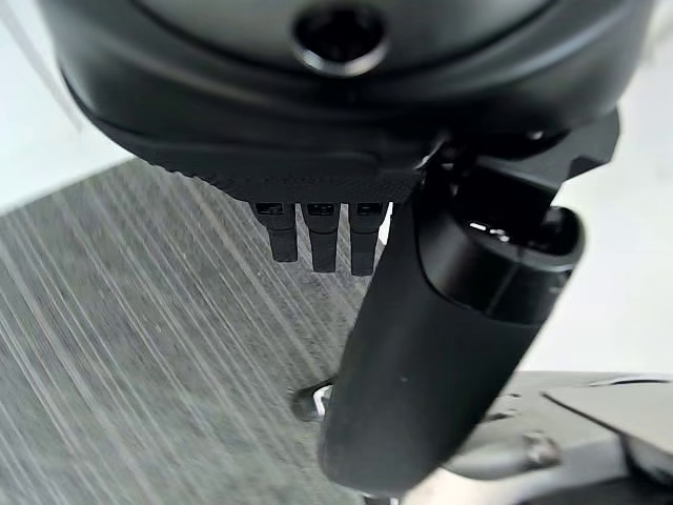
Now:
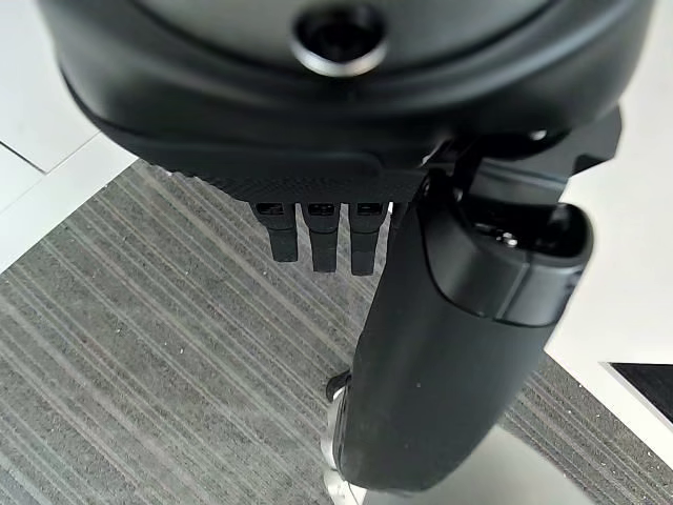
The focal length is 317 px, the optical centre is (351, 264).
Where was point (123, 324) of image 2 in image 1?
[108, 289]
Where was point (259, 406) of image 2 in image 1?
[221, 401]
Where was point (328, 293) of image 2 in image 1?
[314, 306]
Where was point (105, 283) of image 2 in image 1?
[102, 246]
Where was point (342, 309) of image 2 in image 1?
[324, 325]
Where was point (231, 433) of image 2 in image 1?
[187, 423]
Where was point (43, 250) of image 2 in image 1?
[51, 201]
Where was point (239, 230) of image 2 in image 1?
[244, 230]
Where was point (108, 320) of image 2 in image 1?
[95, 281]
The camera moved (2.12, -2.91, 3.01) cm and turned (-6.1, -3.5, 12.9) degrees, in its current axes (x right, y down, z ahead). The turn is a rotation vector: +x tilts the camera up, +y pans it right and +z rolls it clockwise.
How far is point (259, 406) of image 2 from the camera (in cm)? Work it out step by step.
In image 1: (221, 401)
Lens distortion: small
With the camera's turn undone = (221, 401) rotated by (6.1, 3.5, -12.9) degrees = (276, 382)
Parallax in y = 382 − 406 = -24 px
Pixels from centre = 382 − 264 = 118 px
Depth = (focal length × move down − pixels from centre × move ahead) / parallax = (317 × (-2.91) − 118 × 3.01) / (-24) = (-922.47 − 355.18) / (-24) = -1277.65 / (-24) = 53.2 cm
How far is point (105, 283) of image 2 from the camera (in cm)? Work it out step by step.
In image 1: (102, 246)
Lens distortion: small
With the camera's turn undone = (102, 246) rotated by (6.1, 3.5, -12.9) degrees = (130, 266)
Parallax in x = 130 − 105 = 25 px
Pixels from centre = 130 − 351 = -221 px
Depth = (focal length × move right − pixels from centre × move ahead) / parallax = (317 × 2.12 − (-221) × 3.01) / 25 = (672.04 − (-665.21)) / 25 = 1337.25 / 25 = 53.5 cm
